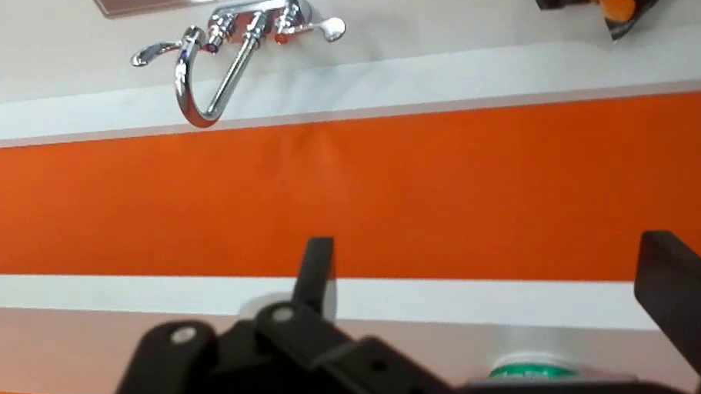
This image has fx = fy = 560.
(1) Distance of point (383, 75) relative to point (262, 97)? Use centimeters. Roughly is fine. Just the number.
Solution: 18
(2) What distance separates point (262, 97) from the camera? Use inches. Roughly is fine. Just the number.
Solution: 33
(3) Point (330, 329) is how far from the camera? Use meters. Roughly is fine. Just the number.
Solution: 0.11
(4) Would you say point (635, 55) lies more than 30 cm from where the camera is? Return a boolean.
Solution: true
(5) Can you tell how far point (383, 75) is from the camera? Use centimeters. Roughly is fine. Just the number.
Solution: 78
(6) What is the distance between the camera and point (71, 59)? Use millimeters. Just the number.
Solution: 935
